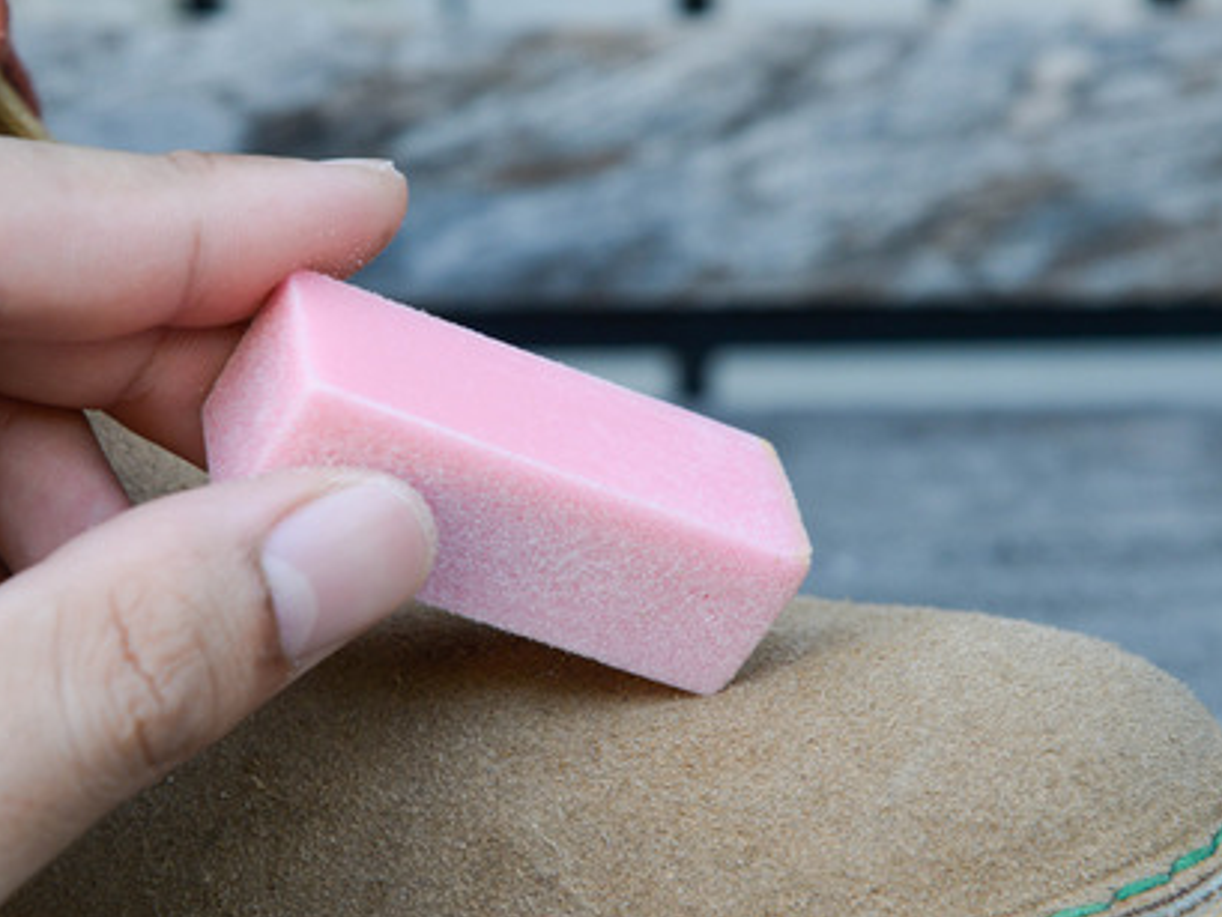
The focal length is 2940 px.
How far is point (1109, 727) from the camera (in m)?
0.244
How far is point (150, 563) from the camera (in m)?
0.205
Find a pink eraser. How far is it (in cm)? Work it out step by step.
Location: (527, 482)
Endpoints: (240, 344), (784, 601)
Apparent size = sqrt((784 - 240)**2 + (601 - 344)**2) = 602 px
Real size ~ 4.8 cm
Depth = focal length * real size / apparent size = 2940 * 4.8 / 602 = 23.4 cm
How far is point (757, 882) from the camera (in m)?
0.232
